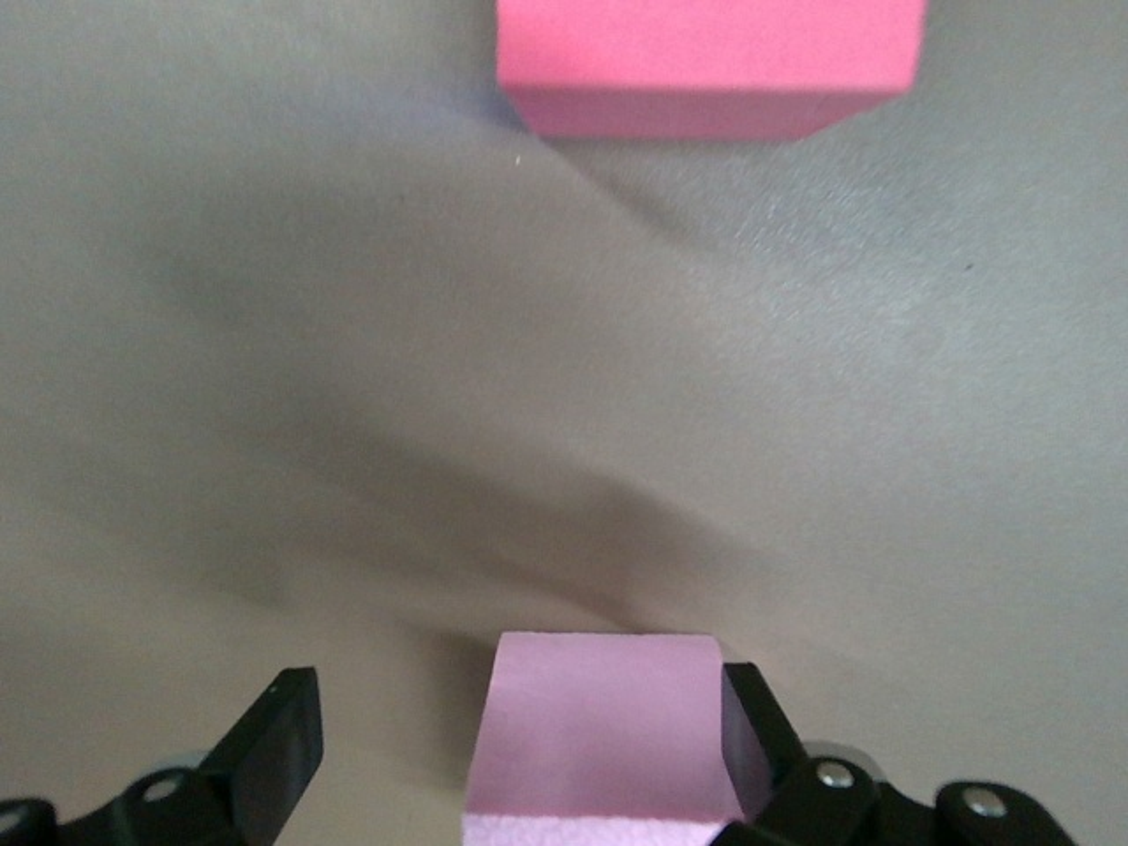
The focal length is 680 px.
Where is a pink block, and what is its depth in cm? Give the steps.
Position in the image: (596, 69)
Opposite edges: (499, 69), (915, 69)
Size in the image = 915 − 499 = 416 px
Actual size ≈ 5.8 cm
Distance = focal length × actual size ÷ size in the image = 680 × 5.8 ÷ 416 = 9.5 cm
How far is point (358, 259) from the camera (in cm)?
16.3
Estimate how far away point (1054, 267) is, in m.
0.156
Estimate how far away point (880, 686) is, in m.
0.187
